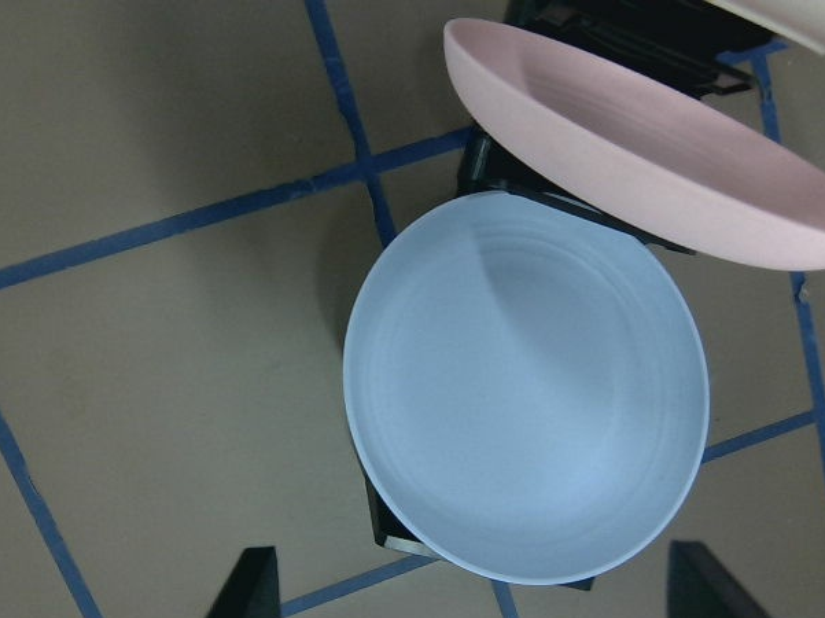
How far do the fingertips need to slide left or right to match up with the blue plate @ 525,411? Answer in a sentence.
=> The lateral offset of the blue plate @ 525,411 from the gripper fingertips is 5 cm to the right.
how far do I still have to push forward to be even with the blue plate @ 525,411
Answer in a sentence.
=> The forward distance from the fingertips along the tool axis to the blue plate @ 525,411 is 20 cm.
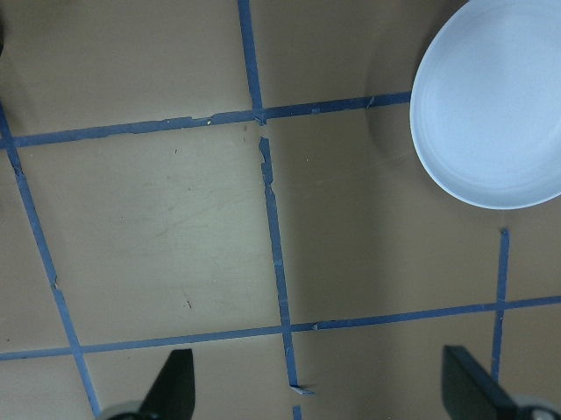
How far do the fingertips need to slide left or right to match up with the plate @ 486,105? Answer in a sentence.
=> The lateral offset of the plate @ 486,105 from the gripper fingertips is 18 cm to the right.
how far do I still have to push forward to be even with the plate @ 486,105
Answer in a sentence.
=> The forward distance from the fingertips along the tool axis to the plate @ 486,105 is 24 cm.
